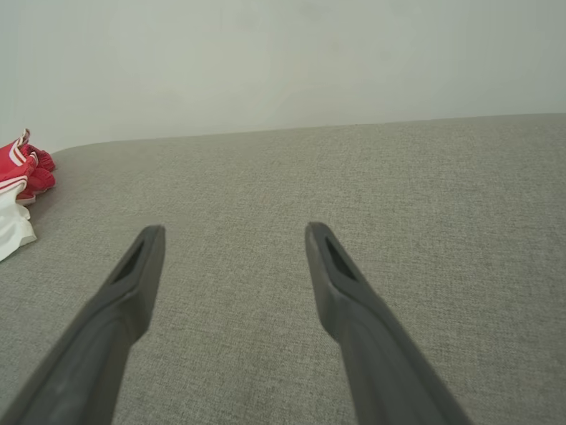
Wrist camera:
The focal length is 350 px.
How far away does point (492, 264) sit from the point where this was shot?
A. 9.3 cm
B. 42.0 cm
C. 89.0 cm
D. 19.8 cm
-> D.
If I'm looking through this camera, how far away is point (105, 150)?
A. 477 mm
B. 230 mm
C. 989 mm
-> A.
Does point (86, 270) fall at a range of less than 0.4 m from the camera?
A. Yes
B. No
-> A.
